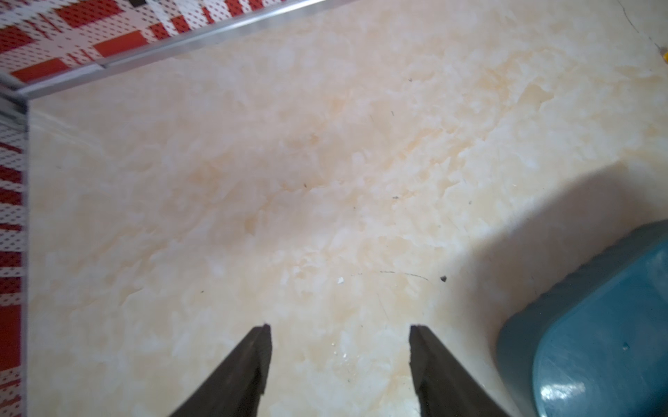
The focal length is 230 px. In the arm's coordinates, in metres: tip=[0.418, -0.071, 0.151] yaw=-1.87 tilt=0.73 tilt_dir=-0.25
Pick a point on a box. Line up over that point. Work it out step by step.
Box: pixel (596, 342)
Spot straight below the gripper: (340, 299)
Gap right in the image ~ 0.231 m
Gap up in the image ~ -0.034 m
Image right, in the arm's axes = (cos(yaw), sin(yaw)) = (cos(-1.87), sin(-1.87)) = (-0.295, -0.956)
Image up, in the arm's axes = (-sin(yaw), cos(yaw)) = (0.956, -0.295)
Move = gap right * image right + gap up * image up = 0.231 * (-0.295, -0.956) + (-0.034) * (0.956, -0.295) = (-0.101, -0.211) m
Target = tip + move = (0.418, -0.071) + (-0.101, -0.211) = (0.317, -0.282) m
Distance to move = sqrt((-0.101)**2 + (-0.211)**2) = 0.234 m
Lined up to begin with (within 0.02 m)? 0.234 >= 0.02, so no
